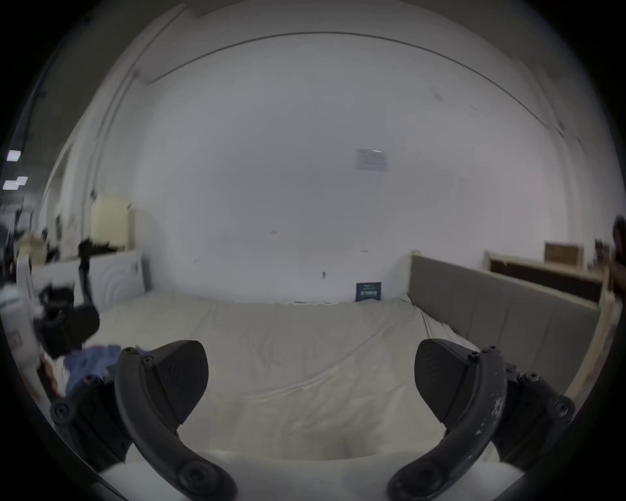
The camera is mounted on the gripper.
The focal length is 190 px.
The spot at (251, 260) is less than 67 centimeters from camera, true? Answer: No
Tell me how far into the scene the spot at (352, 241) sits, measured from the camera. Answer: 120 centimeters
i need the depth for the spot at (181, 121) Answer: 115 centimeters
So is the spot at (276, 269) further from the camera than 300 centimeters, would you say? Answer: No
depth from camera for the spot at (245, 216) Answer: 121 centimeters
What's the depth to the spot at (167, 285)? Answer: 129 centimeters
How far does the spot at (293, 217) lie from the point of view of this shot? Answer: 120 centimeters
